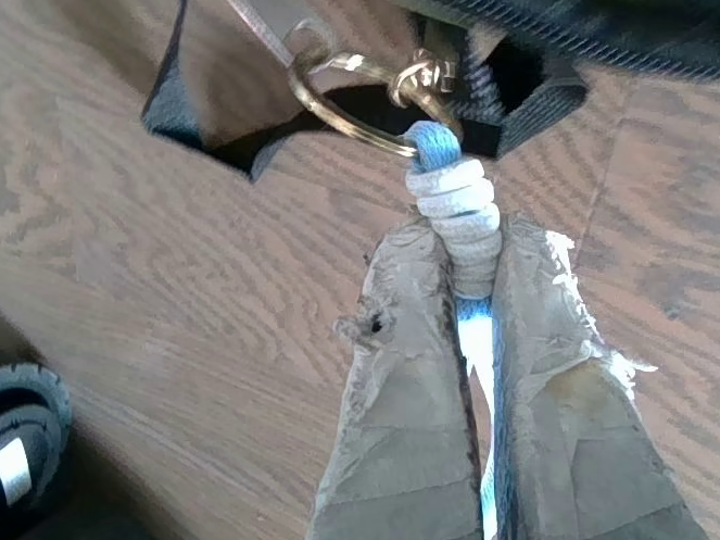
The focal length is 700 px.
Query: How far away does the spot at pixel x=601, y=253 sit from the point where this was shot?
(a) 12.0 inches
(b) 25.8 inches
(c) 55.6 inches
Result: (a) 12.0 inches
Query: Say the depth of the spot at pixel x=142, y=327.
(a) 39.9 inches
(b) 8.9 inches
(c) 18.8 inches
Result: (c) 18.8 inches
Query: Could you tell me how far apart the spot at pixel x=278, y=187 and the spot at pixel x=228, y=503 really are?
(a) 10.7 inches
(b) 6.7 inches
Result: (a) 10.7 inches
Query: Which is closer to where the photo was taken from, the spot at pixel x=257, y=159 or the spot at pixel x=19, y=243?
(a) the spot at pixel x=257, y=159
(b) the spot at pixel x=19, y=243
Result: (a) the spot at pixel x=257, y=159
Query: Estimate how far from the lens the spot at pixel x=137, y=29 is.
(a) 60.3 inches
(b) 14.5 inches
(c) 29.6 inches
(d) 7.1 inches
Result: (b) 14.5 inches
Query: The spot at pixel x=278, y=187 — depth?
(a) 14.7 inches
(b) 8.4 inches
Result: (a) 14.7 inches
